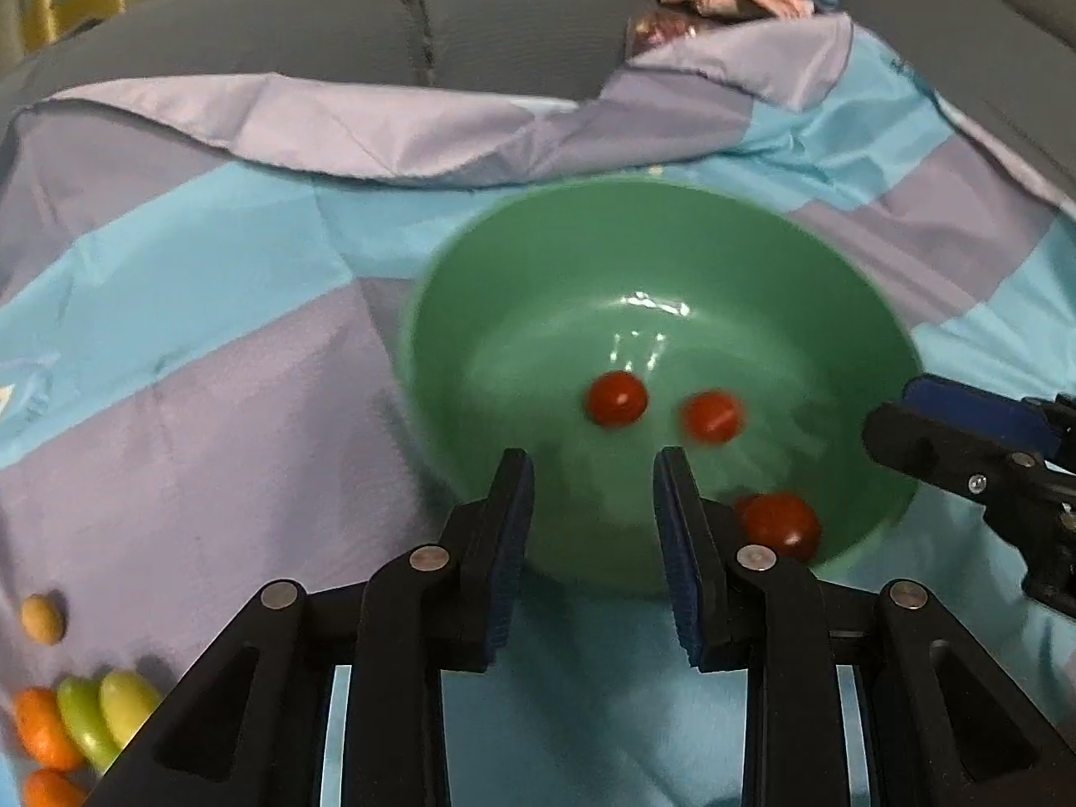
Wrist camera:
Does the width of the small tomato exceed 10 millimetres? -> Yes.
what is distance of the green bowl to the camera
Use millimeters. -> 240
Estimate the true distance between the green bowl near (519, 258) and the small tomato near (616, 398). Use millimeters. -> 80
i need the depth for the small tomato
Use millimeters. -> 231
